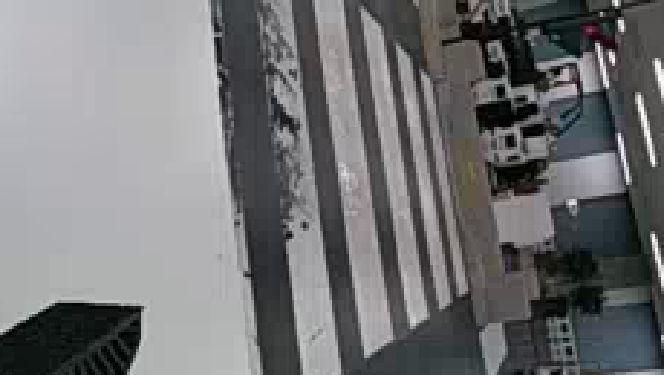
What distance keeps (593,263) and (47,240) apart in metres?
14.948

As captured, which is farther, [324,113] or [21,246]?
[324,113]

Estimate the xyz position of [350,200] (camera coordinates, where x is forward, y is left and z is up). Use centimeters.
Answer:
(346.1, -10.9, -6.6)

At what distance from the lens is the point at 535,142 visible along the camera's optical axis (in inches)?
380.83

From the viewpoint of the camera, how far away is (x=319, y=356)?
271.4 cm

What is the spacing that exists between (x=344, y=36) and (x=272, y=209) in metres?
1.703

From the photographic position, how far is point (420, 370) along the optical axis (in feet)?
13.640

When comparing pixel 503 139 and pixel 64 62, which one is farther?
pixel 503 139

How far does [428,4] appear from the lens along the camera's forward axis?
6.701 meters

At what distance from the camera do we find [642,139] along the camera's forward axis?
34.528 ft

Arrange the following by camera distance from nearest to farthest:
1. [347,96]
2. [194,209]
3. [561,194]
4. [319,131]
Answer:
[194,209], [319,131], [347,96], [561,194]

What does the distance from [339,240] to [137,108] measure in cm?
261.0

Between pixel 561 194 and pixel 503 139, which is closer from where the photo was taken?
pixel 503 139

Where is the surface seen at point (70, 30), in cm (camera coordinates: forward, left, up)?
(51.5, 21.2, 12.9)

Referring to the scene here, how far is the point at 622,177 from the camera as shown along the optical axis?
13.902 m

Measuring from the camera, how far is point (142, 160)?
574 mm

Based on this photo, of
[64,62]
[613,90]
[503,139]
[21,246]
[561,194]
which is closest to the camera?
[21,246]

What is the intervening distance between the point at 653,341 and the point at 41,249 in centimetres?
1519.0

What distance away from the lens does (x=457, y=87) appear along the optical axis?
24.336ft

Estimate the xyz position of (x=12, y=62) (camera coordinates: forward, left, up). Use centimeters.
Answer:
(45.6, 22.8, 9.1)

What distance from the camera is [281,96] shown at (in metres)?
2.814

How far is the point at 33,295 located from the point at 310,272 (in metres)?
2.351

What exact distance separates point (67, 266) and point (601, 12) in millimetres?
6518
